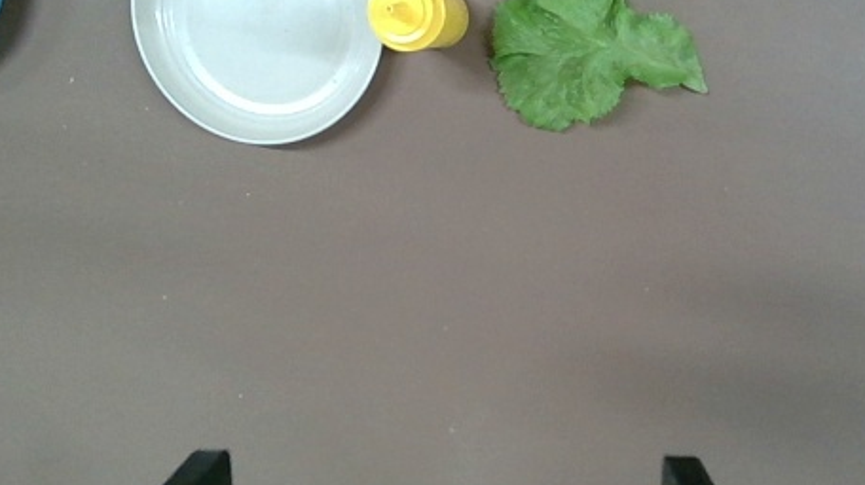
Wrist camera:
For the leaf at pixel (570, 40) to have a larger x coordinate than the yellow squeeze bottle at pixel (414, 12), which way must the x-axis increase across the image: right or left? right
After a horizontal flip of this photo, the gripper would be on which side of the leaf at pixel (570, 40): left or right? right
